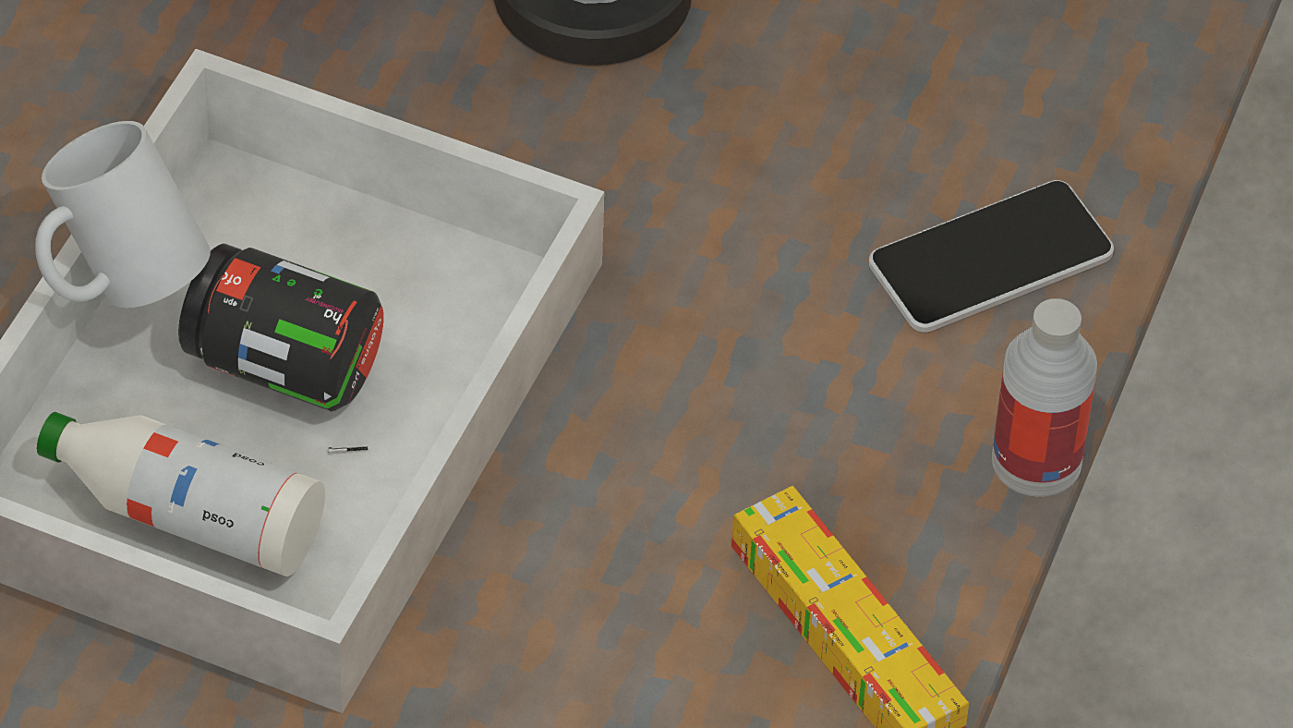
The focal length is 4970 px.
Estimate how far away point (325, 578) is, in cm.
315.5
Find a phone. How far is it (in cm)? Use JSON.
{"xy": [990, 256], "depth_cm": 332.9}
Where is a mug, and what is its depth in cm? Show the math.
Position in the image: (120, 218)
Edges: (64, 147), (149, 303)
Apparent span = sqrt((149 - 64)**2 + (303 - 147)**2) = 178 px
Actual span ~ 11.7 cm
Depth = focal length * actual span / apparent span = 4970 * 11.7 / 178 = 326.7 cm
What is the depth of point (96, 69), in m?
3.423
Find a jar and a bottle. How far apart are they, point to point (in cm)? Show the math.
Jar: pixel (282, 326), depth ~ 318.6 cm
Bottle: pixel (1045, 403), depth ~ 313.9 cm
Difference across the image ~ 48.8 cm
Depth difference = 318.6 - 313.9 = 4.7 cm
Distance = sqrt(difference across the image**2 + depth difference**2) = sqrt(48.8**2 + 4.7**2) = 49.0 cm
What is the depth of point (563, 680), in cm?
311.4
